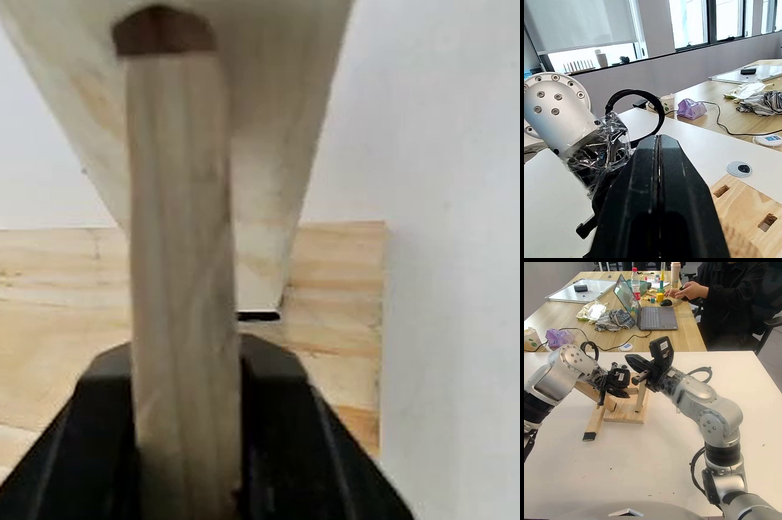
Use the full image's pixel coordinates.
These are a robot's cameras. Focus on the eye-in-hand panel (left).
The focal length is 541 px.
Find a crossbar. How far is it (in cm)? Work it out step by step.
Pixel: (181, 239)
Edges: (129, 351), (238, 344)
Apparent size = sqrt((238 - 129)^2 + (351 - 344)^2) = 109 px
Real size ≈ 1.2 cm
Depth = focal length * real size / apparent size = 541 * 1.2 / 109 = 6.0 cm
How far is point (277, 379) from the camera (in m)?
0.073
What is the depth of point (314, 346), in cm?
15.0
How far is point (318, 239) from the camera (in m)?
0.151
